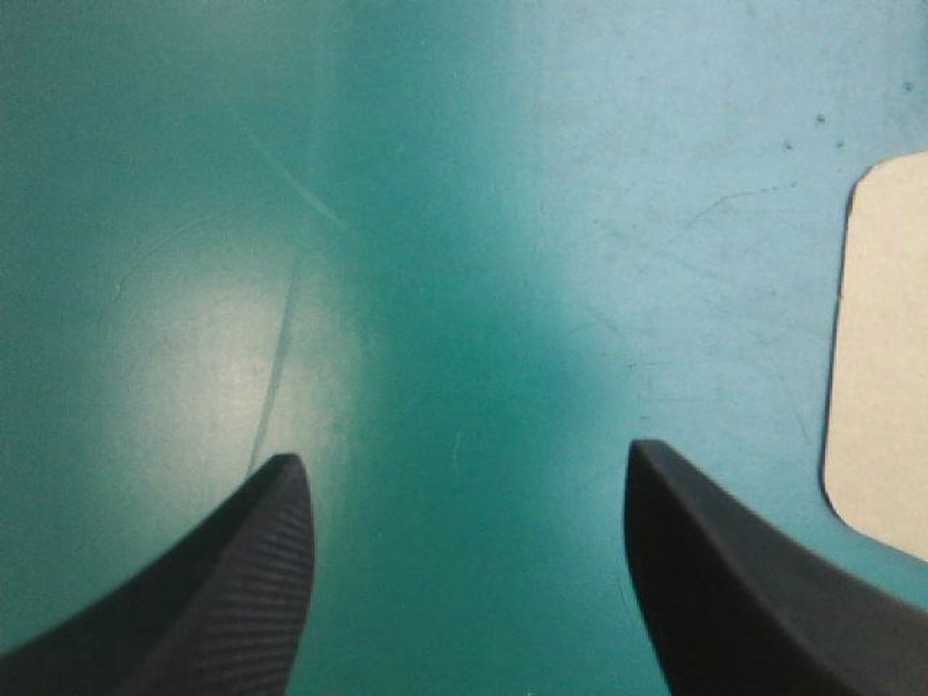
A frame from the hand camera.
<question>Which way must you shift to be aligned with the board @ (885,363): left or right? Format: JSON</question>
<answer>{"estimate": "right"}</answer>
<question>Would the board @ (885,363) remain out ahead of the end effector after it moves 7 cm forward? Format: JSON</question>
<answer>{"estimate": true}</answer>
